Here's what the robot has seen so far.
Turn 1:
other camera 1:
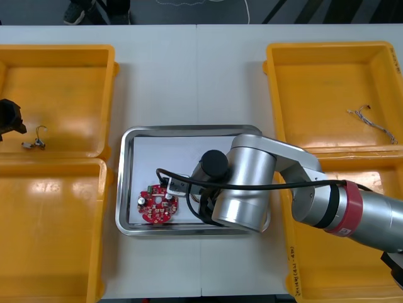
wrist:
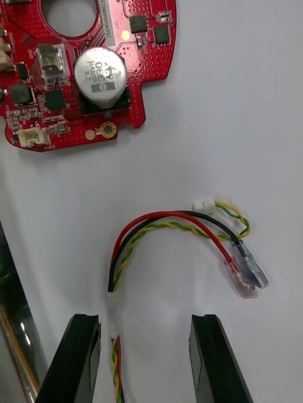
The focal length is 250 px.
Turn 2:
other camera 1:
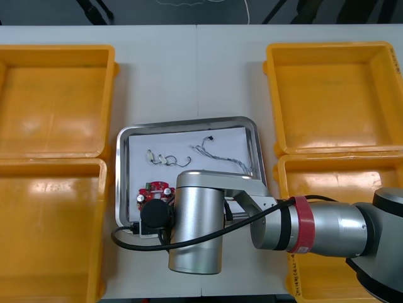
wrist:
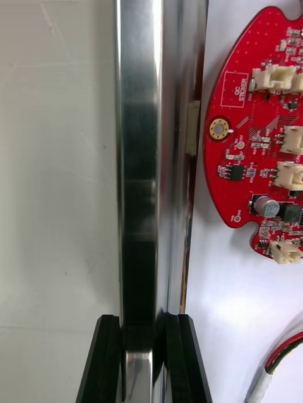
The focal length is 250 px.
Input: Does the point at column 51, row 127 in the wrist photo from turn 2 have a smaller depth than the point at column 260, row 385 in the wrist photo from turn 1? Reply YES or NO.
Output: YES
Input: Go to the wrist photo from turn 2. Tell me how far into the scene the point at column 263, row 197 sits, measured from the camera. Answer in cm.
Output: about 8.1 cm
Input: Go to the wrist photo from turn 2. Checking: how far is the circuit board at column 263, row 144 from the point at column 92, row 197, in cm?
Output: about 6.2 cm
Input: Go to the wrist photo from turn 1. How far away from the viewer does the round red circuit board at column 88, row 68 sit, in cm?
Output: about 7.3 cm
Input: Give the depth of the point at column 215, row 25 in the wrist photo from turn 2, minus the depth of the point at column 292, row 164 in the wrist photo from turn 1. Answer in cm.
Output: -2.2 cm
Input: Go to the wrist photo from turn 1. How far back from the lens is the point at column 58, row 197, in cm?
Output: about 10.4 cm
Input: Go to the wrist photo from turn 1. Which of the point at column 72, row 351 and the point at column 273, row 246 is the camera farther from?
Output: the point at column 273, row 246
